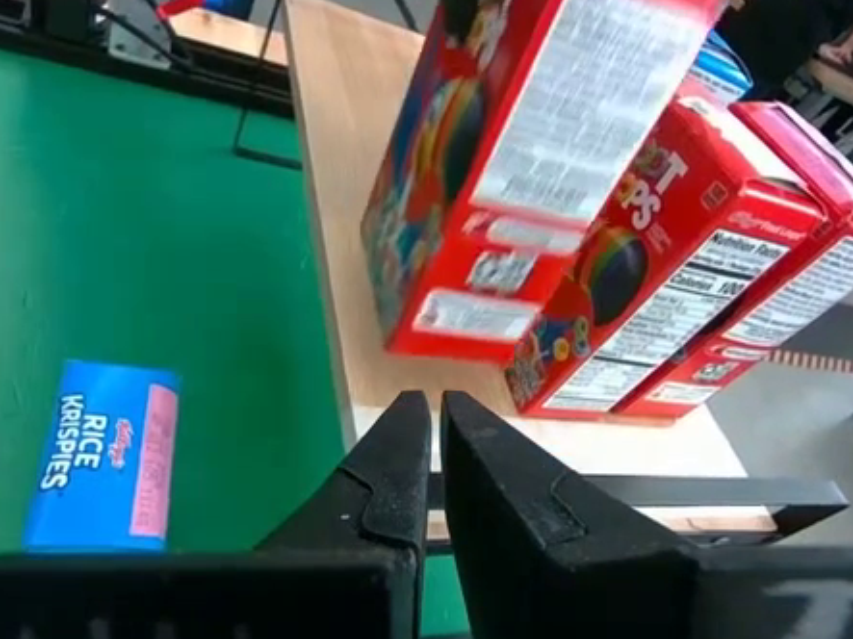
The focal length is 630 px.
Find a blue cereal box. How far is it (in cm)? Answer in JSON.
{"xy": [106, 462], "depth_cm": 19.7}
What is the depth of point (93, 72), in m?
0.533
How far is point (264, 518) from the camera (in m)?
0.338
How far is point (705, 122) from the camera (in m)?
0.196
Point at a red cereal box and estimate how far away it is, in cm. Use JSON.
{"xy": [709, 214], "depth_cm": 18.5}
